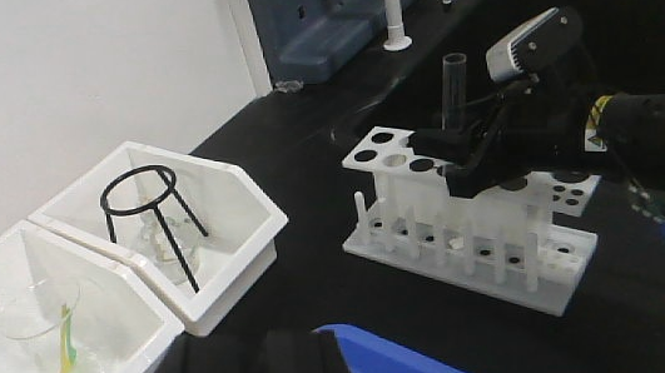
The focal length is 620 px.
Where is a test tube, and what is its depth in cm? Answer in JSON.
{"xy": [455, 63], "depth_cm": 50.0}
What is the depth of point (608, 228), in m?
0.595
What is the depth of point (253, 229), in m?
0.666
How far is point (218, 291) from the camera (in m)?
0.581
